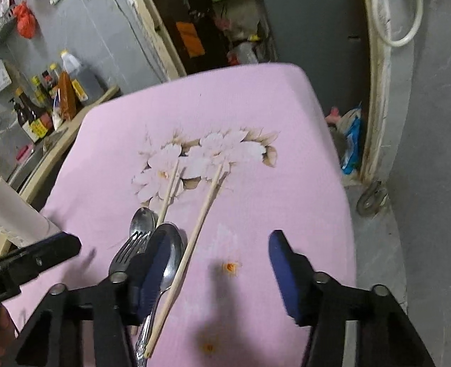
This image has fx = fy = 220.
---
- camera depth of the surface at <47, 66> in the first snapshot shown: 61.5 centimetres.
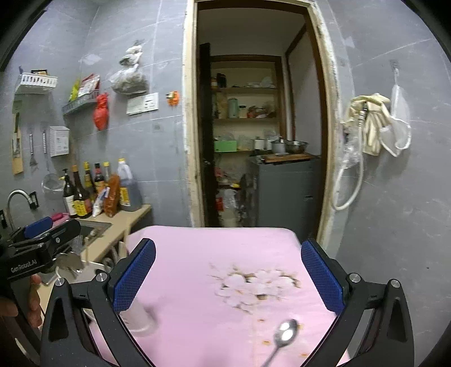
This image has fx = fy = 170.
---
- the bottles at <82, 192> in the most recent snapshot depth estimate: 63.4 centimetres.
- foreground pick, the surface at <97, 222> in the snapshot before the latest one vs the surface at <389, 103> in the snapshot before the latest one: The surface at <97, 222> in the snapshot before the latest one.
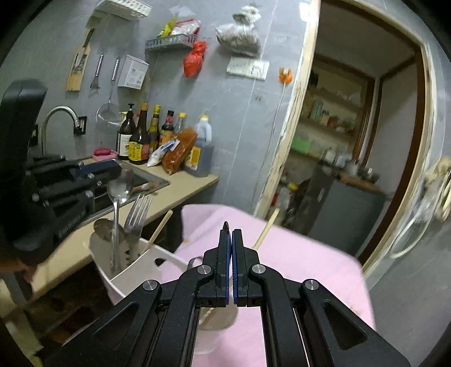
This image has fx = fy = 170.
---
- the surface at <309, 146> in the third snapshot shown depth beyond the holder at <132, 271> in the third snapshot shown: 146.6 centimetres.
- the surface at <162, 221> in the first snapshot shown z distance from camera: 20.6 centimetres.
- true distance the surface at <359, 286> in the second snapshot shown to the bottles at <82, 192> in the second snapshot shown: 96.9 centimetres.
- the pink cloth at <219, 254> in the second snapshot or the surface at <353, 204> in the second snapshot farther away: The surface at <353, 204> in the second snapshot.
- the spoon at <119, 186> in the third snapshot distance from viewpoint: 17.1 centimetres.
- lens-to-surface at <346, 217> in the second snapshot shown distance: 80.0 centimetres.
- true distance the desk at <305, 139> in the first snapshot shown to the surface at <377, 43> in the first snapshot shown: 59.5 centimetres.
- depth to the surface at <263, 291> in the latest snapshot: 6.7 centimetres.
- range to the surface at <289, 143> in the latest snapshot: 66.5 centimetres.
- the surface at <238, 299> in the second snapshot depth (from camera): 31.1 centimetres.
